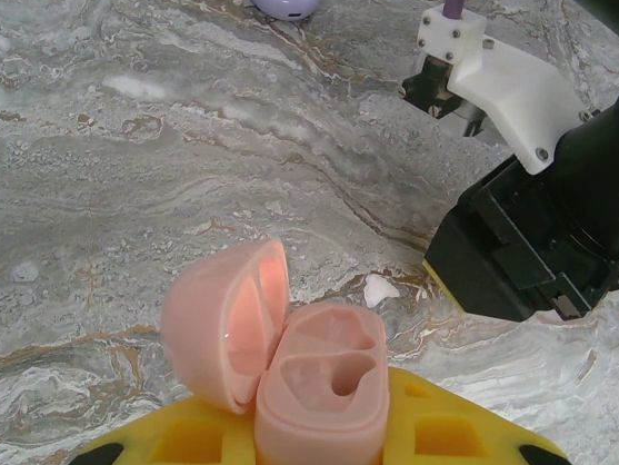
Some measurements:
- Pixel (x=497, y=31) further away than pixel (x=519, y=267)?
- yes
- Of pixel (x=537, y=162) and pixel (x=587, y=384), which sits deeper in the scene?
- Pixel (x=587, y=384).
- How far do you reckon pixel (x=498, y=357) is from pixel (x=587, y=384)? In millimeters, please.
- Just about 66 millimetres.
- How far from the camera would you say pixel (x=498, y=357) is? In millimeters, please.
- About 258 millimetres.
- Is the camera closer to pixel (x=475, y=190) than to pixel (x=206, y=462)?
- no
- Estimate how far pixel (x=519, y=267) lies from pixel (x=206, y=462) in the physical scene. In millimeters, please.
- Looks like 147 millimetres.
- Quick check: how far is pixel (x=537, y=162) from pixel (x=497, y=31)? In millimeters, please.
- ~227 millimetres
